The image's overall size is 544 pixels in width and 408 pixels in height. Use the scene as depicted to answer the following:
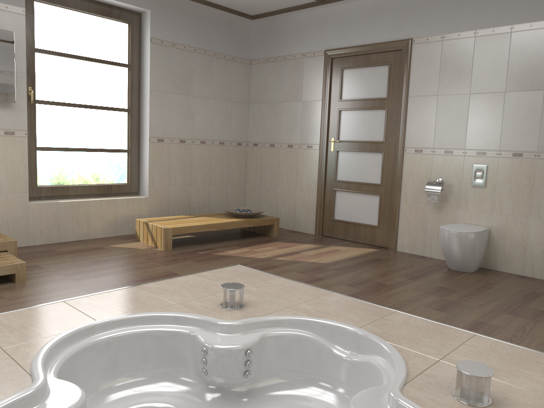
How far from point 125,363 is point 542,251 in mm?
3405

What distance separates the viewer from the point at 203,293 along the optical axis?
10.6ft

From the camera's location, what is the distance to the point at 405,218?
4797 mm

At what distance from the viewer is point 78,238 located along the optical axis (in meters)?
4.74

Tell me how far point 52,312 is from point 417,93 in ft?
12.2

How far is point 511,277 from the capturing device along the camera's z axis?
402cm

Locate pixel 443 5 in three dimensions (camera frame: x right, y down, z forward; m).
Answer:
(1.61, -1.86, 4.41)

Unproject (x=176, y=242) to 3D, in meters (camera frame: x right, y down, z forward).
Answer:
(-0.98, 0.40, 4.84)

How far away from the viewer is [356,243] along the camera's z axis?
519cm

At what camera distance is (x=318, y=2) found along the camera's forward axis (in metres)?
5.09

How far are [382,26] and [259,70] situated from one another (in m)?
1.79

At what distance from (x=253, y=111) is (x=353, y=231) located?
2.13 m

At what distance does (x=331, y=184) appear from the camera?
5426 mm

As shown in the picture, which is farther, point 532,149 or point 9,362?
point 532,149

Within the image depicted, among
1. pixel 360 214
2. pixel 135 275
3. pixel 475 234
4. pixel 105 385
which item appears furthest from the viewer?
pixel 360 214

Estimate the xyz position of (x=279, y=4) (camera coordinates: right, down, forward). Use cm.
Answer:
(9, -223, 527)

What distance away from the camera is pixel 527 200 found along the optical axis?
4.02m

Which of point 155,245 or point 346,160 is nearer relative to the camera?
point 155,245

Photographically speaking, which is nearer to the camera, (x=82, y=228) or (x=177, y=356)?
(x=177, y=356)

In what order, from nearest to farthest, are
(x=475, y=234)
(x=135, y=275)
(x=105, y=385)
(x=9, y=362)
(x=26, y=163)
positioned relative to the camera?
(x=9, y=362)
(x=105, y=385)
(x=135, y=275)
(x=475, y=234)
(x=26, y=163)

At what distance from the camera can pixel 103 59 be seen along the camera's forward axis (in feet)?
16.1

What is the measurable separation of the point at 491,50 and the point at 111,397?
158 inches

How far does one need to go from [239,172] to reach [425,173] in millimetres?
2530
